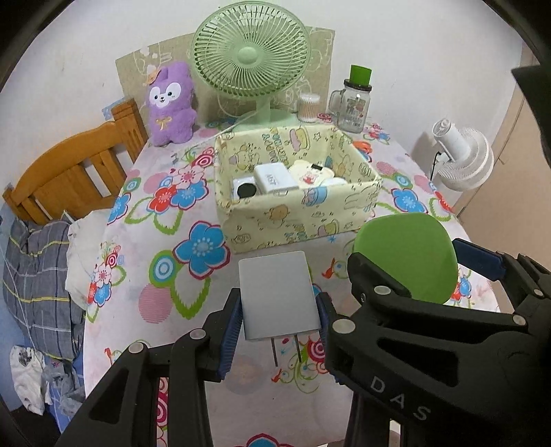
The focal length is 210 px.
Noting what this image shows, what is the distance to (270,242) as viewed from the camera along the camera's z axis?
0.27 metres

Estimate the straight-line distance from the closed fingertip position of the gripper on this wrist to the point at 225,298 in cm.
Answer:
14.0

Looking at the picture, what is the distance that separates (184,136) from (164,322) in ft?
1.44

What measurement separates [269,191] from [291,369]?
213 millimetres

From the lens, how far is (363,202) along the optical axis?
0.812 feet

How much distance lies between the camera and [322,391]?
0.19 meters

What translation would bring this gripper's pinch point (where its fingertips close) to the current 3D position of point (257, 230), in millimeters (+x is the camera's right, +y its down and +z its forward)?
(-24, -47, 114)

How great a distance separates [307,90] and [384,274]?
24.05 inches

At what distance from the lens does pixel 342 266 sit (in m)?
0.27

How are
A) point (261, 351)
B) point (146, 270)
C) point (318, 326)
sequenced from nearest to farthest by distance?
point (318, 326) → point (261, 351) → point (146, 270)

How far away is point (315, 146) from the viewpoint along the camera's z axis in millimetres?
328

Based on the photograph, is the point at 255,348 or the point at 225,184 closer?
the point at 255,348

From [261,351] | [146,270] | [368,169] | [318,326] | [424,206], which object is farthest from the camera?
[424,206]

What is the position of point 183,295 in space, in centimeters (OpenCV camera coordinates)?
(-12.3, 7.1, 24.8)

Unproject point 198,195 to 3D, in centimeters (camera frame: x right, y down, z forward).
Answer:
(-14.0, -7.9, 34.8)

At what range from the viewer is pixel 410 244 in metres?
0.12

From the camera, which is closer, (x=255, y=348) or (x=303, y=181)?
(x=255, y=348)

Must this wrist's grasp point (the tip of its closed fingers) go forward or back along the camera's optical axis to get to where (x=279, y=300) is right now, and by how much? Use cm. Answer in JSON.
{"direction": "back", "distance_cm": 2.8}

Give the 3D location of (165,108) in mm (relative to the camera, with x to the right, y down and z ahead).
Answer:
(-268, -315, 380)

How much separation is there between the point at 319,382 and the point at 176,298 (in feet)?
0.66

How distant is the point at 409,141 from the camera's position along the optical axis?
0.68 m

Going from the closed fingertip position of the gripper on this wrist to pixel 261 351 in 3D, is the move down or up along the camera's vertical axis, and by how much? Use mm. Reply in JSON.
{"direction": "down", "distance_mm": 89}

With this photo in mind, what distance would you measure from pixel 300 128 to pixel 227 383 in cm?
36.5

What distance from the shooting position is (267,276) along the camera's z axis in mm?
110

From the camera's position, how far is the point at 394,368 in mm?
43

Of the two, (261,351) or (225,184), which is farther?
(225,184)

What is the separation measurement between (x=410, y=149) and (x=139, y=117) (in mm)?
1010
